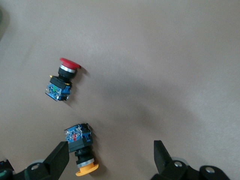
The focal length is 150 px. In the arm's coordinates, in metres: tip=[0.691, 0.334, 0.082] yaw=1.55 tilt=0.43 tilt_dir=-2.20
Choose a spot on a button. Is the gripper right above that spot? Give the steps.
Button: pixel (81, 150)
Where the gripper would land: (132, 132)
Offset right in the picture ≈ -0.081 m
Offset up in the picture ≈ -0.030 m
Picture right, in the arm's axes = (cos(yaw), sin(yaw)) = (cos(1.55), sin(1.55)) = (0.021, 1.000)
Picture up, in the arm's axes = (-sin(yaw), cos(yaw)) = (-1.000, 0.021)
Move = offset right × picture right + offset up × picture up = -0.081 × (0.021, 1.000) + (-0.030) × (-1.000, 0.021) = (0.028, -0.082) m
New position = tip + move = (0.691, 0.334) + (0.028, -0.082) = (0.719, 0.252) m
Distance to move = √(0.028² + (-0.082)²) = 0.087 m
Lined up (within 0.02 m)? 0.087 ≥ 0.02, so no
